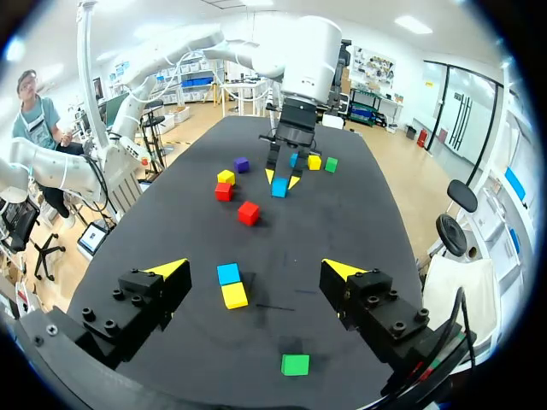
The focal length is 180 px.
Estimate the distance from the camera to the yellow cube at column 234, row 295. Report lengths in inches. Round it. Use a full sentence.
The distance between the camera and the yellow cube at column 234, row 295 comes out to 9 inches.
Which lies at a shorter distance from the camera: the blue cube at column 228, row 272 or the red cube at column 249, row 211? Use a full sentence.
Comparing the blue cube at column 228, row 272 with the red cube at column 249, row 211, the nearer to the camera is the blue cube.
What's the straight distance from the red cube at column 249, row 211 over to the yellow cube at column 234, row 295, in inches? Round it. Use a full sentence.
Between the red cube at column 249, row 211 and the yellow cube at column 234, row 295, the distance is 6 inches.
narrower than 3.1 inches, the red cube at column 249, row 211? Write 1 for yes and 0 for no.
1
